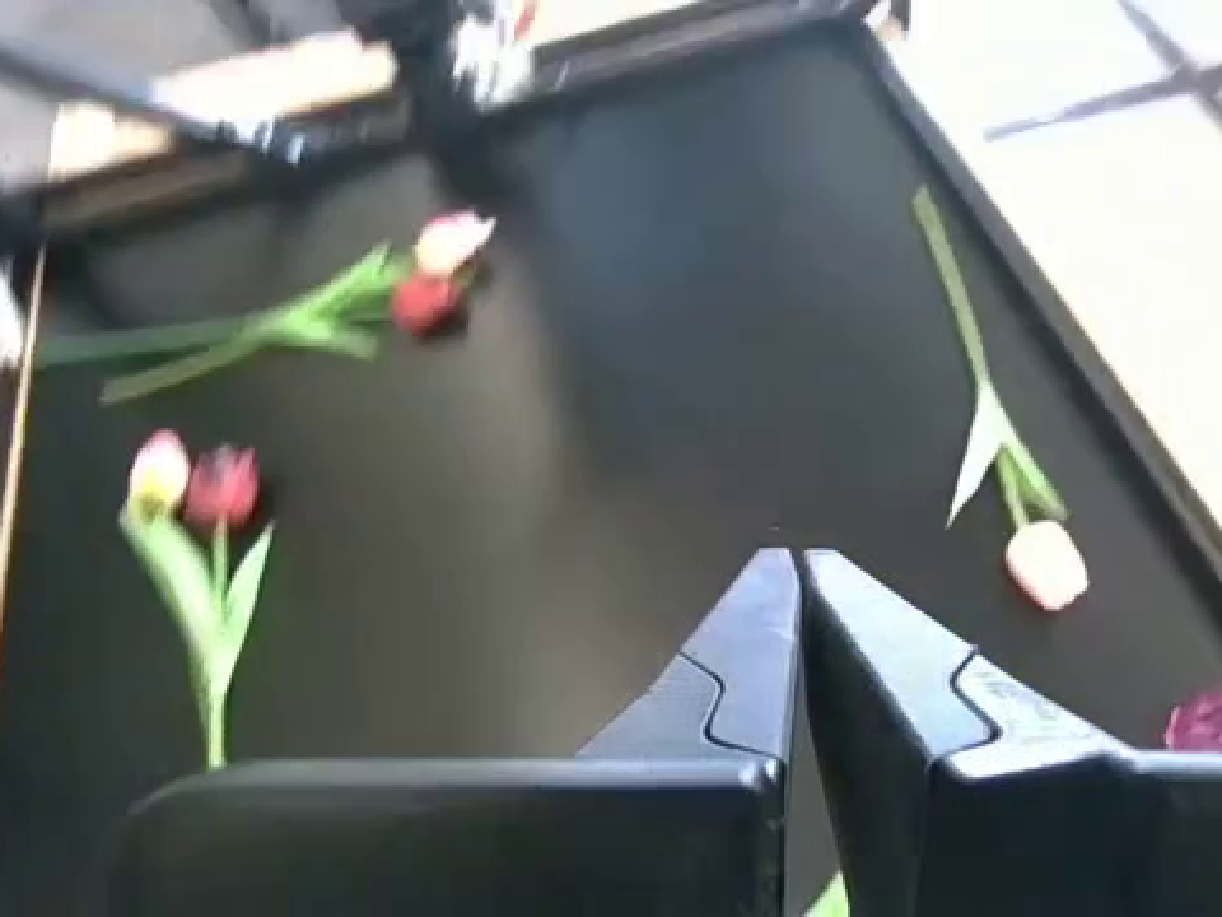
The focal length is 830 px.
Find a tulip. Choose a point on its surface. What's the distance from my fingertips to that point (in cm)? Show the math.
Where the fingertips would meet: at (813, 593), depth ≈ 10.9 cm
Tulip: at (1039, 556), depth ≈ 46.7 cm
Forward = object depth − fingertip depth = 46.7 − 10.9 = 35.8 cm
Right of the fingertips ≈ 16.3 cm
Down from the fingertips ≈ 4.1 cm
Straight-line distance = √(forward² + right² + down²) = √(35.8² + 16.3² + 4.1²) = 39.5 cm
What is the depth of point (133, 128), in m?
0.730
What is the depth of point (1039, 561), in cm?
46.6
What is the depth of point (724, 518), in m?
0.521
